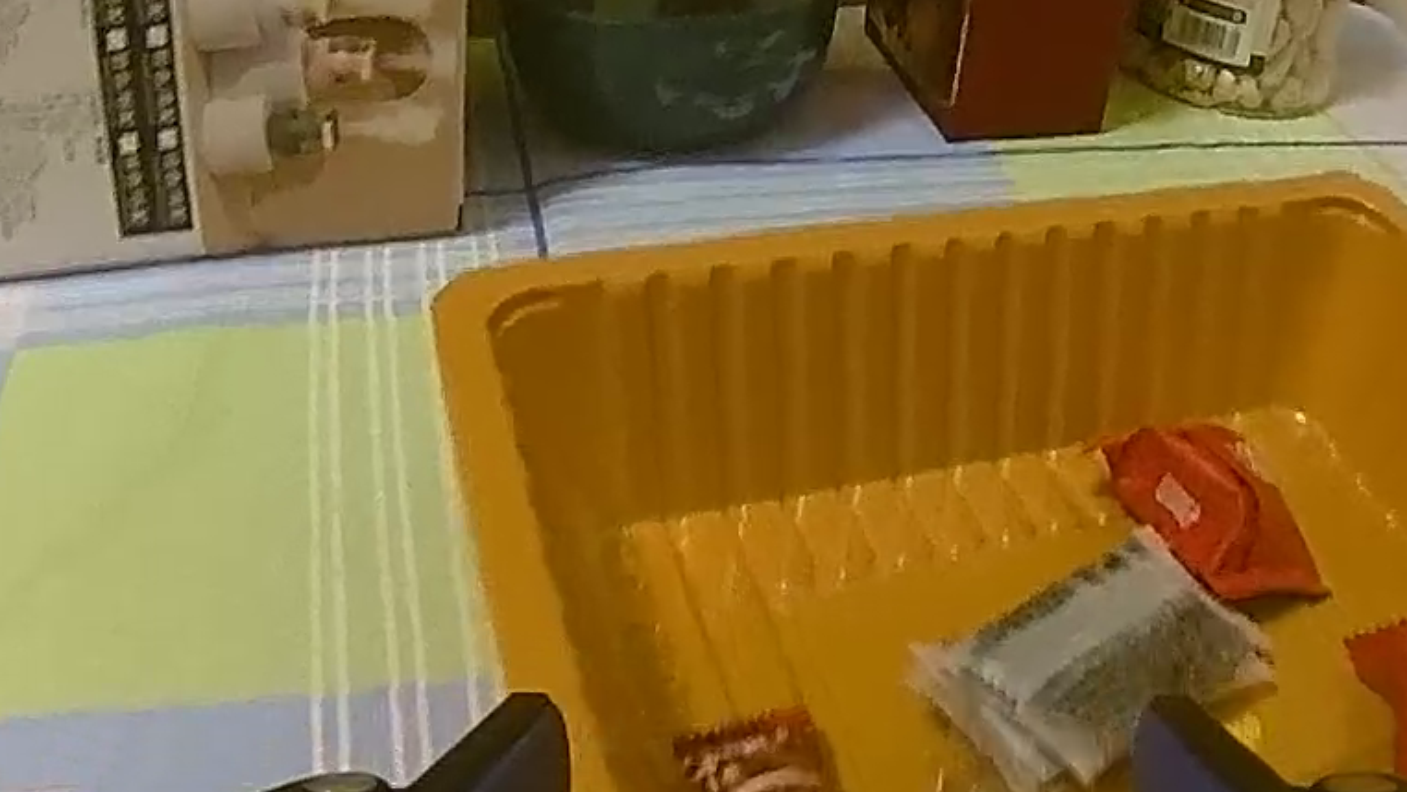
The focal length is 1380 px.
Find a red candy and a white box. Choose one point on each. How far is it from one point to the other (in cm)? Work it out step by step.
Red candy: pixel (1193, 488), depth: about 34.1 cm
White box: pixel (178, 21), depth: about 36.5 cm
Offset in the image plane: about 31.6 cm
Depth offset = 36.5 - 34.1 = 2.4 cm
Total distance = sqrt(offset in the image plane^2 + depth offset^2) = sqrt(31.6^2 + 2.4^2) = 31.7 cm
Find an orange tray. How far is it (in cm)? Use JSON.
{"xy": [774, 462], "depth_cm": 35.1}
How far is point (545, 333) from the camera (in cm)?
31.3
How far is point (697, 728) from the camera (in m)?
0.29
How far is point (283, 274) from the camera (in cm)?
41.5
